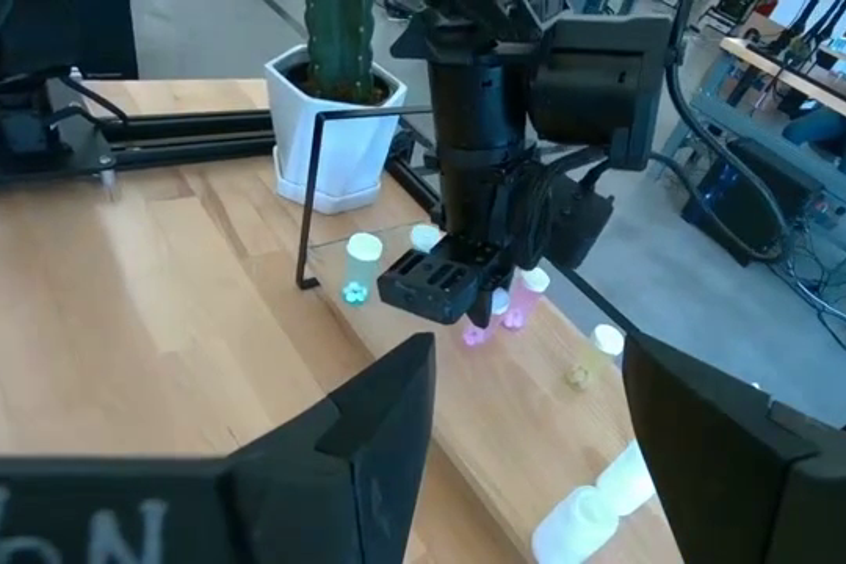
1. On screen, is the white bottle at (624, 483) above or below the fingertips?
below
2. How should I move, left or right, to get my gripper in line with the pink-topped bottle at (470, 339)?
left
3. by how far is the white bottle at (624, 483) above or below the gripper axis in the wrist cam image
204 mm down
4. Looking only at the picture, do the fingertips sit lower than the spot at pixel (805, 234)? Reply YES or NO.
YES
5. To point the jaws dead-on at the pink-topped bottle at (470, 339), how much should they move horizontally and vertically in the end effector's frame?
15 mm left, 152 mm down
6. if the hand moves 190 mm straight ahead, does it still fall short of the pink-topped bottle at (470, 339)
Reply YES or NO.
YES
